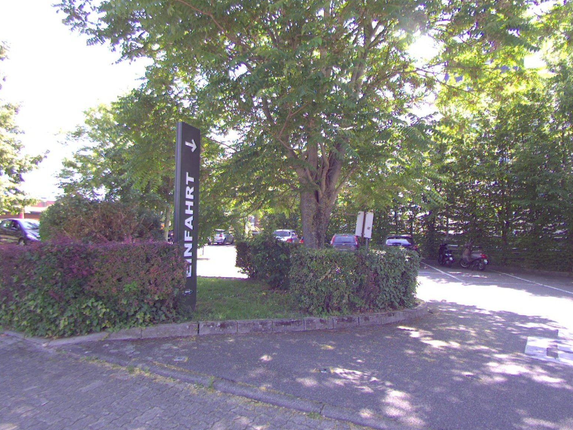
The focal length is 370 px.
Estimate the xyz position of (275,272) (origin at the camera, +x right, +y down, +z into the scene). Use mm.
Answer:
(-247, 1160, 7859)

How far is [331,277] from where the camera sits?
5748 millimetres

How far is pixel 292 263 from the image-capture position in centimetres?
584

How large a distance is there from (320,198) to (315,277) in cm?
326

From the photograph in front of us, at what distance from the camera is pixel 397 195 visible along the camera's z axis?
891cm

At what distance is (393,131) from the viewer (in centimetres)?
597

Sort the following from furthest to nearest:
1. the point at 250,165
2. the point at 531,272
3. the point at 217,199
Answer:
1. the point at 531,272
2. the point at 217,199
3. the point at 250,165

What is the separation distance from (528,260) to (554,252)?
1.00 meters

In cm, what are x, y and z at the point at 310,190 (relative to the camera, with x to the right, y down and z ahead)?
(49, -49, 775)

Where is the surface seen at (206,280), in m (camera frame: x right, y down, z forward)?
(-1.99, 1.56, 9.06)

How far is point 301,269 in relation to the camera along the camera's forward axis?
5.57 m

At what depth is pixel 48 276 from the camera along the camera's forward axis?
13.6 ft

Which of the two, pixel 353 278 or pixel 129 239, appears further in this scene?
pixel 353 278

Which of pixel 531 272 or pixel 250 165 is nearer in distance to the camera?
pixel 250 165

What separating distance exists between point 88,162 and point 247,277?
1632 centimetres

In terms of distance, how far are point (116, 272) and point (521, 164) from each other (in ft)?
54.7

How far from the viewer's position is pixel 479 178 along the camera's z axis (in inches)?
728

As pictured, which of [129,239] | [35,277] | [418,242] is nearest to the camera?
[35,277]

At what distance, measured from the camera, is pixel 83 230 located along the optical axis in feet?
16.3

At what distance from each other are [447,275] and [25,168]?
17.7 m

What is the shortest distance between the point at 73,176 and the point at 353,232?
19.7m

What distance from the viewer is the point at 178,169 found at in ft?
18.2

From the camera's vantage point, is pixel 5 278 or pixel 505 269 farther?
pixel 505 269
